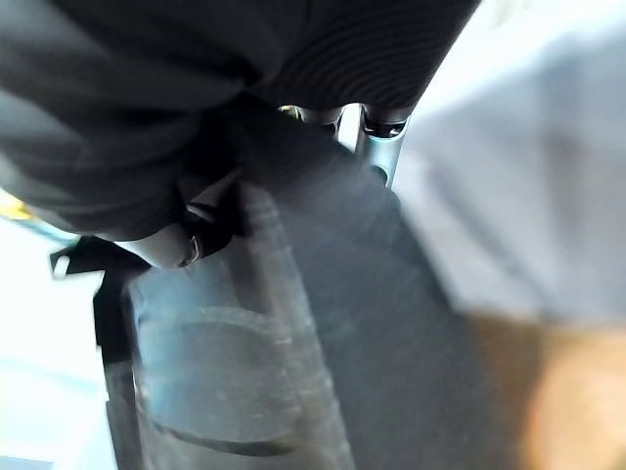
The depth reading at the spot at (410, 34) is 68 millimeters.
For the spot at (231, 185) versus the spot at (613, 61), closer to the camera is the spot at (231, 185).
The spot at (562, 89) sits 191 millimeters from the camera.
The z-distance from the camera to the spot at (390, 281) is 116 millimeters.
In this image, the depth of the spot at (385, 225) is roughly 117 millimeters.
